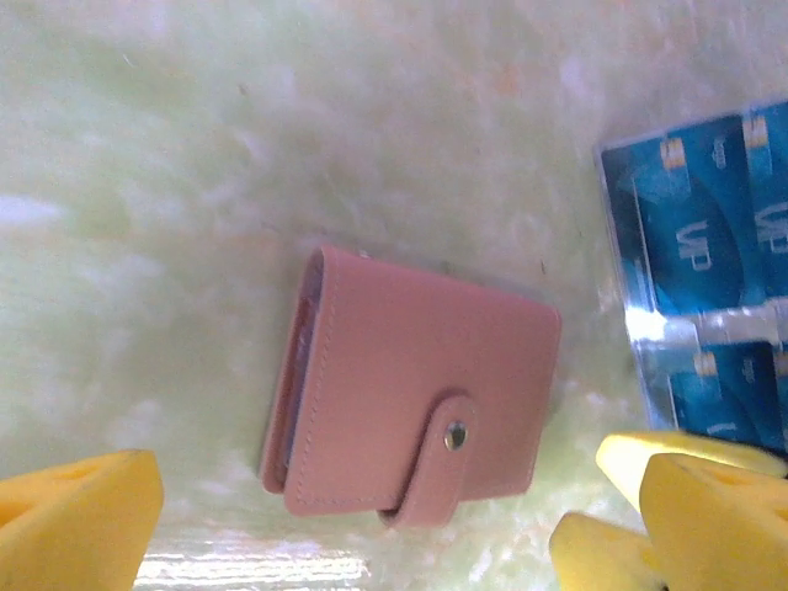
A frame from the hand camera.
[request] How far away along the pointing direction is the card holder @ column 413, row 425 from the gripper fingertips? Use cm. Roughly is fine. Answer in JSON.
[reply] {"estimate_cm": 5}
